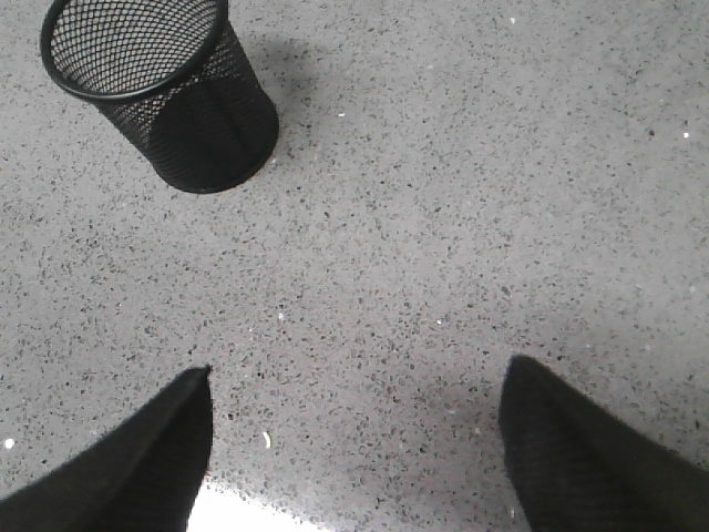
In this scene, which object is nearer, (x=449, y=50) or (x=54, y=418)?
(x=54, y=418)

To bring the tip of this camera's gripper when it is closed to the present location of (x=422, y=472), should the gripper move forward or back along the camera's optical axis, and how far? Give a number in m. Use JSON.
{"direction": "forward", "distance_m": 0.135}

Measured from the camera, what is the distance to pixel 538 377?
10.1cm

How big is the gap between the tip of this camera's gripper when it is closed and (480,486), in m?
0.158

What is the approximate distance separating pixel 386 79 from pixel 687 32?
0.176m

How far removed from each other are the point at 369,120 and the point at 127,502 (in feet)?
0.915

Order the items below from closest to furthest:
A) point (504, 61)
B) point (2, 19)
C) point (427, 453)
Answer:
point (427, 453) → point (504, 61) → point (2, 19)

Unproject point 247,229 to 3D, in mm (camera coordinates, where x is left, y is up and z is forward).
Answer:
(64, 14, 310)

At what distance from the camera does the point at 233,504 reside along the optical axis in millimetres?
258

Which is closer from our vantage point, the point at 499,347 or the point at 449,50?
the point at 499,347

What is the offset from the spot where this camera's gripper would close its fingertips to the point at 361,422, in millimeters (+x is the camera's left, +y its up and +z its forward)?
(-1, -50, 146)

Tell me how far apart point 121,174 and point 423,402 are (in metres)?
0.227

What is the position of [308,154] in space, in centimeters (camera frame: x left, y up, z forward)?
(3.0, 5.9, 32.3)

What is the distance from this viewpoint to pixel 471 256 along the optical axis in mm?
286

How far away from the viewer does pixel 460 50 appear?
335 millimetres

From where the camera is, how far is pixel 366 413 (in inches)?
10.41

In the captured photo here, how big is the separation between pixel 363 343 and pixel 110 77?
197 mm

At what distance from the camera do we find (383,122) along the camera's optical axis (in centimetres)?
32.4

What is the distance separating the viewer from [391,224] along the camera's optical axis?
0.299 metres

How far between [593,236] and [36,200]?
325 mm

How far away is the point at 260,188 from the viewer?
0.319 metres

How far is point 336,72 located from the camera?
1.121 feet

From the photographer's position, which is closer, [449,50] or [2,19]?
[449,50]

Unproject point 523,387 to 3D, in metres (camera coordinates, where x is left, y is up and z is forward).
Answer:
(-0.030, -0.025, 0.101)

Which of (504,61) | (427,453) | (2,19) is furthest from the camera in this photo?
(2,19)

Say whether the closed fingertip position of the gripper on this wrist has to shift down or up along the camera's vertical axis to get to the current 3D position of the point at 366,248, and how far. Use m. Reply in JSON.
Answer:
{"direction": "up", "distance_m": 0.035}

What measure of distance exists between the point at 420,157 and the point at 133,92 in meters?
0.154
